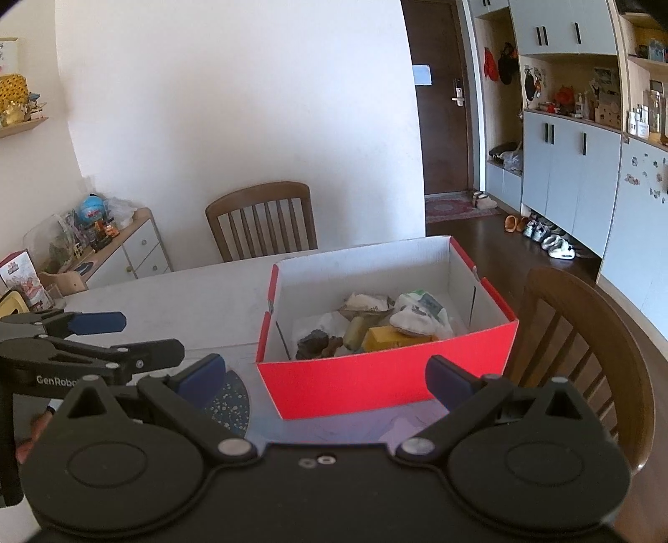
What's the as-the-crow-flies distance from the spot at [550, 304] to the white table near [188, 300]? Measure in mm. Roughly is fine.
approx. 696 millimetres
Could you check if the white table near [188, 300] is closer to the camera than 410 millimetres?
no
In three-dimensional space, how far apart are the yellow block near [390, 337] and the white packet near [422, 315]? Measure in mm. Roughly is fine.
approx. 41 millimetres
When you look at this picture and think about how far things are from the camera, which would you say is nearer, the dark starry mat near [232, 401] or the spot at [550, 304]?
the dark starry mat near [232, 401]
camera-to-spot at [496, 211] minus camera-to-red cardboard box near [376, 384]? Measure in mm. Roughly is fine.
approx. 2027 millimetres
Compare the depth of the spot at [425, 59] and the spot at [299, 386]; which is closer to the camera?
the spot at [299, 386]
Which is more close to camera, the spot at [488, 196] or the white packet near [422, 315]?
the white packet near [422, 315]
